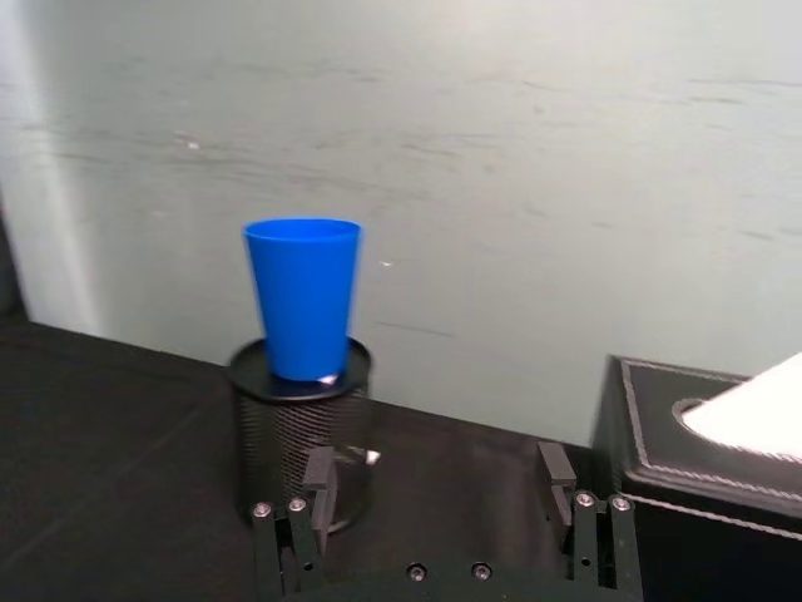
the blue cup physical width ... 4.8 centimetres.
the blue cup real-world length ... 9.4 centimetres.
